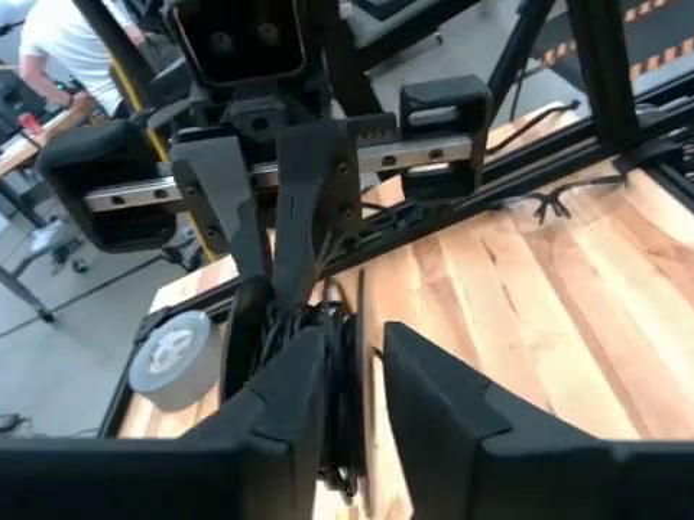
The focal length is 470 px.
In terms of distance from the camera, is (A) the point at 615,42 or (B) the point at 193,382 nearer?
(A) the point at 615,42

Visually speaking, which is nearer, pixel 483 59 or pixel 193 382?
pixel 193 382

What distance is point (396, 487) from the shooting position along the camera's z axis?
41.3cm

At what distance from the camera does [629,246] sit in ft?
1.60

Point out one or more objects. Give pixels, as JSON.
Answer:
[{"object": "wire", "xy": [334, 347]}]

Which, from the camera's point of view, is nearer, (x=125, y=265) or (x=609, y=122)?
(x=609, y=122)

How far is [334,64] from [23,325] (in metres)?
3.44

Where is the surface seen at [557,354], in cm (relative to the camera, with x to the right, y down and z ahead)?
(19.0, 8.6, 43.7)

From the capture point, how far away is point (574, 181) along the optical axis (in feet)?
1.93

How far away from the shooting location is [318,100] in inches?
7.57

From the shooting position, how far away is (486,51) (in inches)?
113.43

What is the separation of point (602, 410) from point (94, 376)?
8.204ft

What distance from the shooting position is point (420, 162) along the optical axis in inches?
7.71

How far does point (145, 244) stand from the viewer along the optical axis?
0.681 feet

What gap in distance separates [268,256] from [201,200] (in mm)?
38

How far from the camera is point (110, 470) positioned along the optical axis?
3.3 centimetres

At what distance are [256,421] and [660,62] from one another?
2.36 meters

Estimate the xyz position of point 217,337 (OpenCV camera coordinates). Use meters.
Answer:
(-0.185, 0.110, 0.654)
